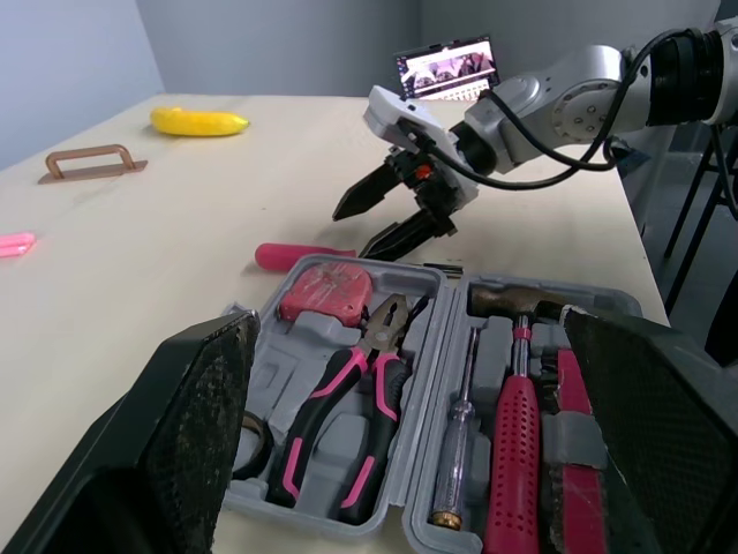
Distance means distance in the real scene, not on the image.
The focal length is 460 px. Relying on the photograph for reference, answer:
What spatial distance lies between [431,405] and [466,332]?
6.3cm

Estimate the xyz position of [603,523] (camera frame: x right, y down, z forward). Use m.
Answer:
(0.097, 0.102, 0.189)

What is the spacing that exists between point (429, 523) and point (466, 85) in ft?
3.455

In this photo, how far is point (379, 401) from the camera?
24.6 cm

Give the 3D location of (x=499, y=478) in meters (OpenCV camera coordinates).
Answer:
(0.060, 0.093, 0.211)

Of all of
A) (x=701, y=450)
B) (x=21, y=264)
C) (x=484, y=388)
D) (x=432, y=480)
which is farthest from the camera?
(x=21, y=264)

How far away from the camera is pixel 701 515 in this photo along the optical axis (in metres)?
0.062

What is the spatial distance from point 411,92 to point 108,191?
2.275 ft

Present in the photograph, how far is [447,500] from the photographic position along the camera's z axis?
20.5 cm

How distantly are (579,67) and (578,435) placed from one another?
24.5cm

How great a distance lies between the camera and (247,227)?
456 mm

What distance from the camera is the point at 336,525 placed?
200mm

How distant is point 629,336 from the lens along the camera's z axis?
0.079 meters

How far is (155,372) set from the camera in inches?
2.68

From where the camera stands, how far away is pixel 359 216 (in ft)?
1.467

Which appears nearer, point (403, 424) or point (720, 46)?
point (403, 424)

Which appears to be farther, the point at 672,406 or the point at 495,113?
the point at 495,113

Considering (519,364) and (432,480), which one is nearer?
(432,480)

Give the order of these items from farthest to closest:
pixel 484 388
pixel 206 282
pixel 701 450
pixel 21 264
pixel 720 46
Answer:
1. pixel 21 264
2. pixel 206 282
3. pixel 720 46
4. pixel 484 388
5. pixel 701 450

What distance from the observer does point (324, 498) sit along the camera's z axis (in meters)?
0.217

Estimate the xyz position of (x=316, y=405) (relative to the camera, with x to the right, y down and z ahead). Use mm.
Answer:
(-30, 69, 246)

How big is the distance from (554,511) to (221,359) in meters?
0.180
